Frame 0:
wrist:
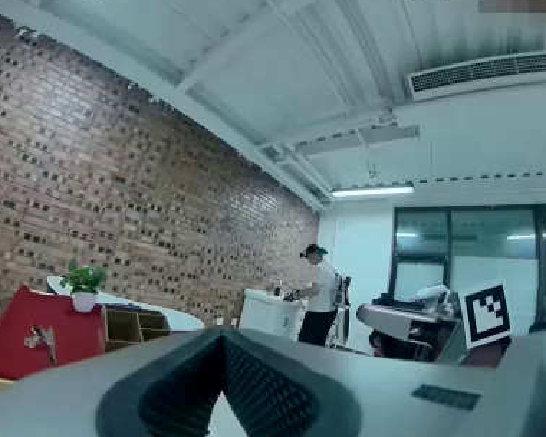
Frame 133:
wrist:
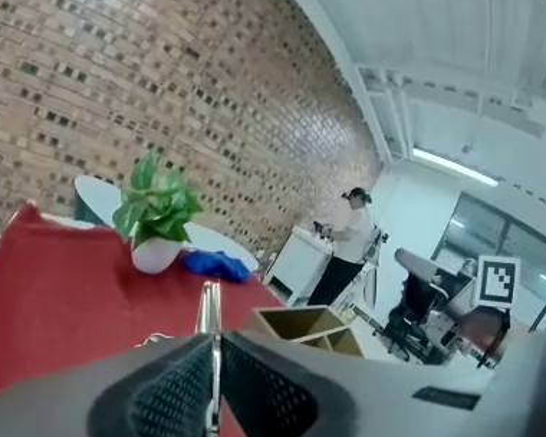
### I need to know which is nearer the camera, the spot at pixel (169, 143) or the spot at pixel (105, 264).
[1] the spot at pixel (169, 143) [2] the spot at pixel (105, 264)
2

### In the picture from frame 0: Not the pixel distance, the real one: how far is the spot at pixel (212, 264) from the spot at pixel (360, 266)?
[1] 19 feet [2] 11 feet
2

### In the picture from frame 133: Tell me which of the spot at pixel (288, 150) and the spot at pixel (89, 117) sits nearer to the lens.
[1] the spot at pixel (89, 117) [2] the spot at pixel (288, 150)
1

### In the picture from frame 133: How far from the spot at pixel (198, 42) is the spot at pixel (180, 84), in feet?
1 foot

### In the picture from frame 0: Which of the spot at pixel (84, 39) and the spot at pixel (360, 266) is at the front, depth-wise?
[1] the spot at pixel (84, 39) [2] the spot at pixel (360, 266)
1

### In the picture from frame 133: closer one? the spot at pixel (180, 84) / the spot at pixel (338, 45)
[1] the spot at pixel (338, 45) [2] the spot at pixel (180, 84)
2

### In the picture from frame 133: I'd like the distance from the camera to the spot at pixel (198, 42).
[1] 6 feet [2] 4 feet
2

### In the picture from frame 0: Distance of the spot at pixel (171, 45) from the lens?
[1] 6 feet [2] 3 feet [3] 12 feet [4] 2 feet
1

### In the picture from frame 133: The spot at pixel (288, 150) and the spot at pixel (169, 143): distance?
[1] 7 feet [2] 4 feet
2

